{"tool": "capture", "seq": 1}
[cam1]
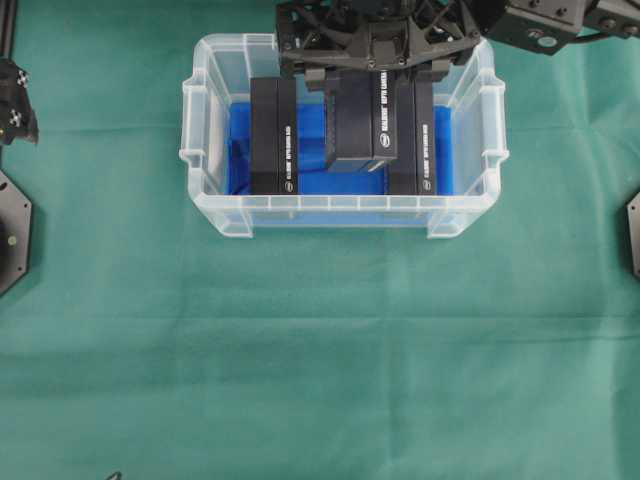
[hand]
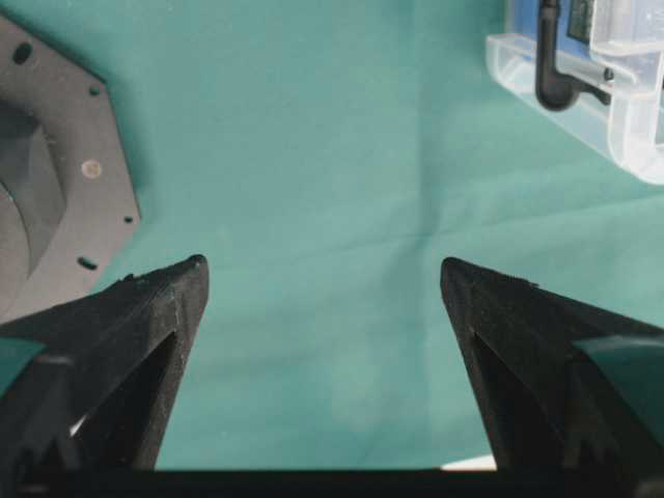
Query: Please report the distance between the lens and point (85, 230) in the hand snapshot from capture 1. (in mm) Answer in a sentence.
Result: The camera sees point (85, 230) in the hand snapshot from capture 1 at a depth of 408 mm.
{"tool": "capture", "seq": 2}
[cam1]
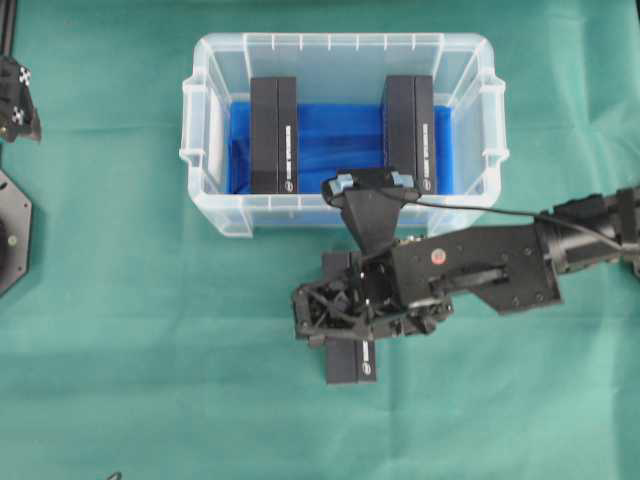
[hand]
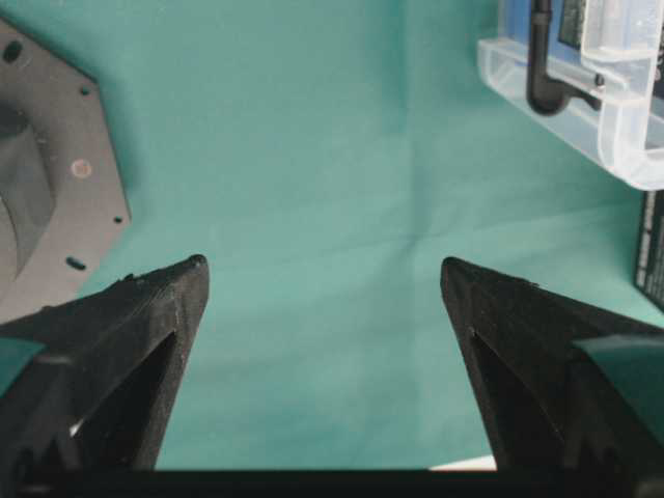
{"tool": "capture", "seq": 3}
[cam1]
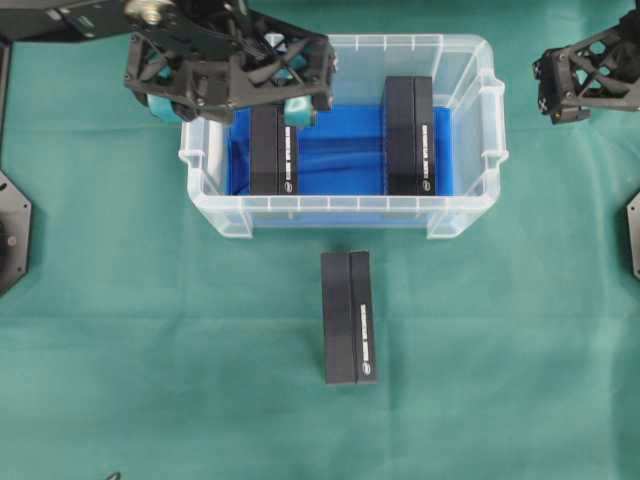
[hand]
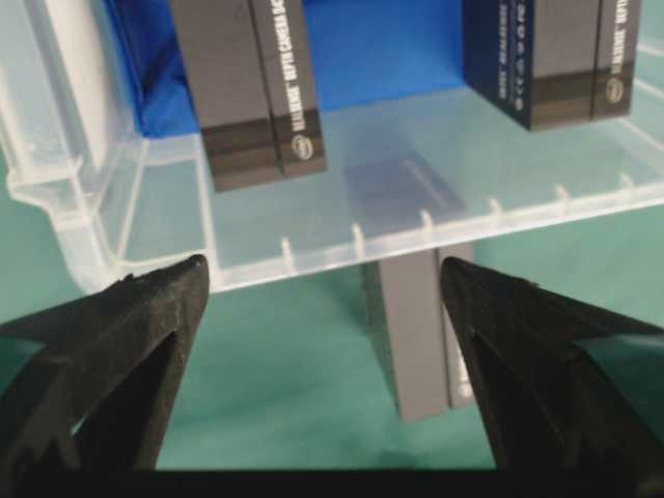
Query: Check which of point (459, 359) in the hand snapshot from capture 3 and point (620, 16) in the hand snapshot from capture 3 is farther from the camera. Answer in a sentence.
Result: From the camera's viewpoint, the farther of point (459, 359) in the hand snapshot from capture 3 and point (620, 16) in the hand snapshot from capture 3 is point (459, 359) in the hand snapshot from capture 3.
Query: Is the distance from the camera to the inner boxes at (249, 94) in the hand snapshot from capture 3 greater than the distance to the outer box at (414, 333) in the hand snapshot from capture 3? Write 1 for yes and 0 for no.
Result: 0
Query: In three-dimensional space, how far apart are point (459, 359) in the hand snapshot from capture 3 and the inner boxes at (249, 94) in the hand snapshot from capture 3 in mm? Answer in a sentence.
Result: Measured point to point, point (459, 359) in the hand snapshot from capture 3 and the inner boxes at (249, 94) in the hand snapshot from capture 3 are 217 mm apart.
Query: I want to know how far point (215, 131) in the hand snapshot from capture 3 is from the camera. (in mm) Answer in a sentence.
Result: The camera is separated from point (215, 131) in the hand snapshot from capture 3 by 288 mm.
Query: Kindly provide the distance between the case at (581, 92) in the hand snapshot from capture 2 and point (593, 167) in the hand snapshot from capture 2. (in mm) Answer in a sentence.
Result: Taking depth into account, the case at (581, 92) in the hand snapshot from capture 2 and point (593, 167) in the hand snapshot from capture 2 are 184 mm apart.
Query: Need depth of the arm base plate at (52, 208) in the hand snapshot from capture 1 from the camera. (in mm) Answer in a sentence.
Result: The photo places the arm base plate at (52, 208) in the hand snapshot from capture 1 at a depth of 397 mm.
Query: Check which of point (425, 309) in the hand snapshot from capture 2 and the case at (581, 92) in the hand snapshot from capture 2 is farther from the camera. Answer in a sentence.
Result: Of the pair point (425, 309) in the hand snapshot from capture 2 and the case at (581, 92) in the hand snapshot from capture 2, the one farther out is point (425, 309) in the hand snapshot from capture 2.
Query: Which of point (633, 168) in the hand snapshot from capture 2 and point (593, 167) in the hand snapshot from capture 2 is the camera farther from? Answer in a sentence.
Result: From the camera's viewpoint, the farther of point (633, 168) in the hand snapshot from capture 2 and point (593, 167) in the hand snapshot from capture 2 is point (593, 167) in the hand snapshot from capture 2.
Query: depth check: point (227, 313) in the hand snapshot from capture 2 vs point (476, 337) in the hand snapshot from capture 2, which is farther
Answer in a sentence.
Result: Between point (227, 313) in the hand snapshot from capture 2 and point (476, 337) in the hand snapshot from capture 2, the one lying at greater depth is point (227, 313) in the hand snapshot from capture 2.
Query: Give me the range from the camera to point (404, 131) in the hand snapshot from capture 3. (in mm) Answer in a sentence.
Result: The estimated depth of point (404, 131) in the hand snapshot from capture 3 from the camera is 357 mm.
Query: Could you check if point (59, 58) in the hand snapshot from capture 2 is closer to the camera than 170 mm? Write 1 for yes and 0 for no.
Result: 0
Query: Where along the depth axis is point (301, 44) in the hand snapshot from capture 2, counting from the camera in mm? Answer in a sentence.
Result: Point (301, 44) in the hand snapshot from capture 2 appears at a camera distance of 390 mm.
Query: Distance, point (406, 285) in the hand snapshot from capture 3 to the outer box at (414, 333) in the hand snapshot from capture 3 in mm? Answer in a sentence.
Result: From point (406, 285) in the hand snapshot from capture 3 to the outer box at (414, 333) in the hand snapshot from capture 3 it is 34 mm.
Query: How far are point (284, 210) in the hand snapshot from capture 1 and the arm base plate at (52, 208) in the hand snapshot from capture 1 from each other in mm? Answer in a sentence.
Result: Between point (284, 210) in the hand snapshot from capture 1 and the arm base plate at (52, 208) in the hand snapshot from capture 1, the distance is 143 mm.
